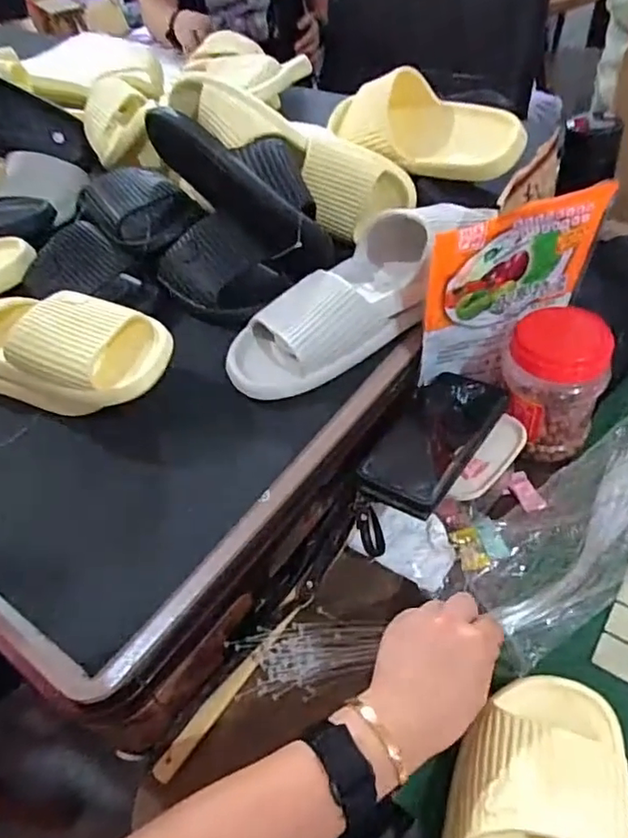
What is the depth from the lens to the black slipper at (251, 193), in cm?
64.6
